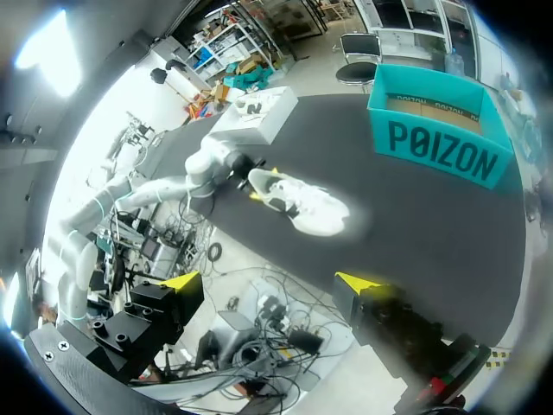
Is the shoe too big across to fit between gripper fingers set to 20 centimeters? Answer in JSON.
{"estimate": false}
On the image's horizontal axis, does the white shoebox fall left or right of the teal box located at (x=402, y=79)? Answer in JSON.
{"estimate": "left"}
With the shoe as the destination, does the white shoebox travel closer to the camera or farther from the camera? Answer in JSON.
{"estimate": "closer"}
On the screen, which way vertically is the shoe from the white shoebox? Up or down? Answer in JSON.
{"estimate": "down"}
From the teal box located at (x=402, y=79), is the shoe down or up in the frame? Answer in JSON.
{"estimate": "down"}
Given that the shoe won't move, must the teal box located at (x=402, y=79) go left or right to reach it? Answer in JSON.
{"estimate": "left"}
